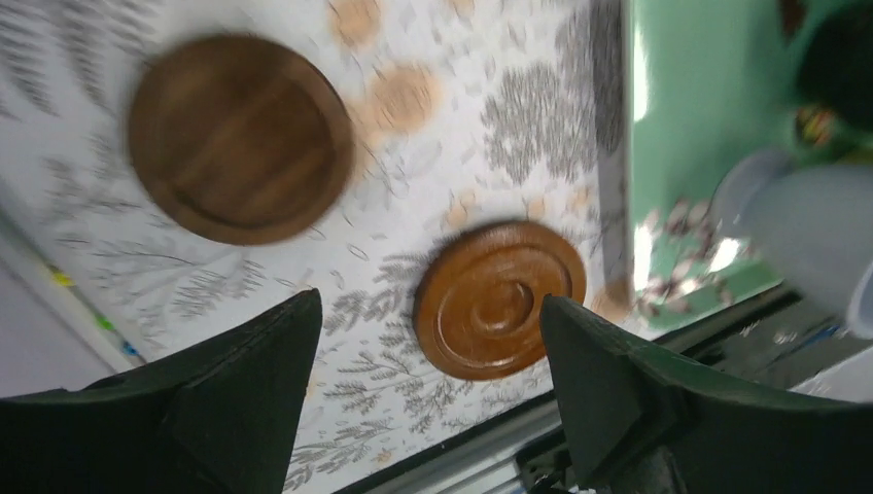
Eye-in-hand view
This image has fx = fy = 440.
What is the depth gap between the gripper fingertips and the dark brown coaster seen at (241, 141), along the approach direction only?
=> 72mm
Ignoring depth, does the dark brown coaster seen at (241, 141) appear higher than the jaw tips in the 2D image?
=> yes
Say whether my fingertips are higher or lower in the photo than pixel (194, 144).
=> lower
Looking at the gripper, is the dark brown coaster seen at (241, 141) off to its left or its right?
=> left
